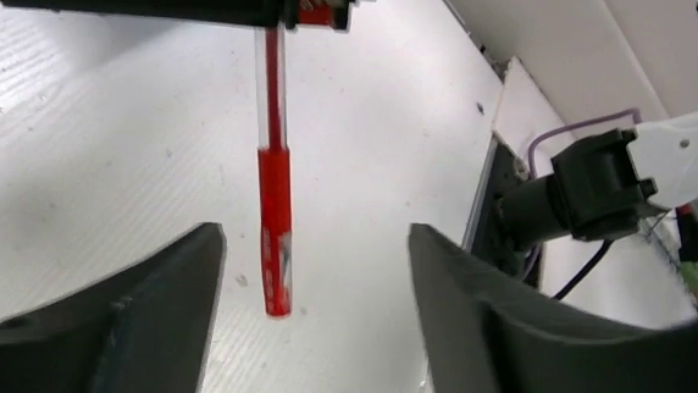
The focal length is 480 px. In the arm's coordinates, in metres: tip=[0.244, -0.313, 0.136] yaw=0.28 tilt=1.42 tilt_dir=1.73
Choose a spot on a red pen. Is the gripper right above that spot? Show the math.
Red pen: at (265, 78)
Going straight down, the gripper lands at: (284, 246)
Error right in the picture ≈ -0.029 m
Error up in the picture ≈ 0.038 m
Picture right, in the arm's axes = (cos(yaw), sin(yaw)) = (cos(0.28), sin(0.28)) = (0.961, 0.276)
Picture up, in the arm's axes = (-sin(yaw), cos(yaw)) = (-0.276, 0.961)
Move = error right * picture right + error up * picture up = -0.029 * (0.961, 0.276) + 0.038 * (-0.276, 0.961) = (-0.038, 0.029) m
Target = tip + move = (0.244, -0.313) + (-0.038, 0.029) = (0.206, -0.284) m
Distance to move = sqrt((-0.038)^2 + 0.029^2) = 0.048 m
Lined up (within 0.02 m)? 0.048 >= 0.02, so no
